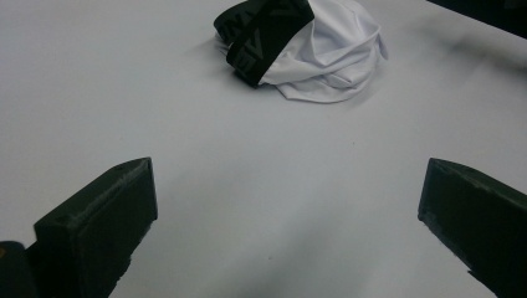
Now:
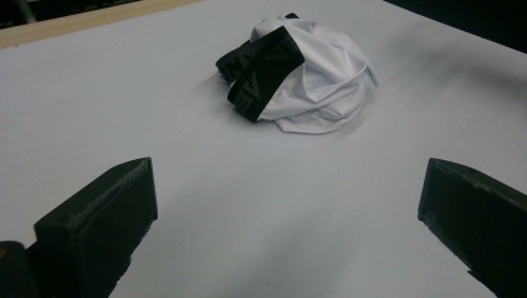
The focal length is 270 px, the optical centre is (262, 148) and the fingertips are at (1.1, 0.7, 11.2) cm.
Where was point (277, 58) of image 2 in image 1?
[284, 14]
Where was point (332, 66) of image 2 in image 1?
[342, 28]
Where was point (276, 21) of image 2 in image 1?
out of view
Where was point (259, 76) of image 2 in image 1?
[262, 33]
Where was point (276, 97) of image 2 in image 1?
[281, 58]
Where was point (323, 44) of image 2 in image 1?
[334, 3]
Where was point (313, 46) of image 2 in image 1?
[323, 6]
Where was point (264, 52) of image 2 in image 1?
[269, 7]
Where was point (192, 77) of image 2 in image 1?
[186, 40]
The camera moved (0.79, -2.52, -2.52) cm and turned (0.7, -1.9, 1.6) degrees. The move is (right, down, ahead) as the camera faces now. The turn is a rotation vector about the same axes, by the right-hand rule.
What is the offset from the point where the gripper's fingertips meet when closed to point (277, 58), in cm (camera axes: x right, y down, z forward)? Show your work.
Same point in image 1: (284, 14)
Lens distortion: small
Without the rotation = (284, 14) rotated by (-0.7, 1.9, -1.6) degrees = (289, 17)
Parallax in y = 17 − 58 = -41 px
Pixels from centre = 17 − 148 = -131 px
Depth = (focal length × move down − pixels from centre × move ahead) / parallax = (270 × (-2.52) − (-131) × (-2.52)) / (-41) = (-680.4 − 330.12) / (-41) = -1010.52 / (-41) = 24.6 cm
Right of the camera = (x − centre x) × depth / focal length = (277 − 262) × 24.6 / 270 = 1.4 cm
Down from the camera = (y − centre y) × depth / focal length = (58 − 148) × 24.6 / 270 = -8.2 cm
Offset = (right, down, depth) − fingertips = (1.4, -8.2, 24.6) − (1.1, 0.7, 11.2) = (0.3, -8.9, 13.4) cm
Between the fingers? no
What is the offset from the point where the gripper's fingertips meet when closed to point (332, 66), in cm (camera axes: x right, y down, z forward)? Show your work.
Same point in image 1: (342, 28)
Lens distortion: small
Without the rotation = (342, 28) rotated by (-0.7, 1.9, -1.6) degrees = (348, 28)
Parallax in y = 28 − 66 = -38 px
Pixels from centre = 28 − 148 = -120 px
Depth = (focal length × move down − pixels from centre × move ahead) / parallax = (270 × (-2.52) − (-120) × (-2.52)) / (-38) = (-680.4 − 302.4) / (-38) = -982.8 / (-38) = 25.9 cm
Right of the camera = (x − centre x) × depth / focal length = (332 − 262) × 25.9 / 270 = 6.7 cm
Down from the camera = (y − centre y) × depth / focal length = (66 − 148) × 25.9 / 270 = -7.9 cm
Offset = (right, down, depth) − fingertips = (6.7, -7.9, 25.9) − (1.1, 0.7, 11.2) = (5.6, -8.6, 14.7) cm
Between the fingers? no
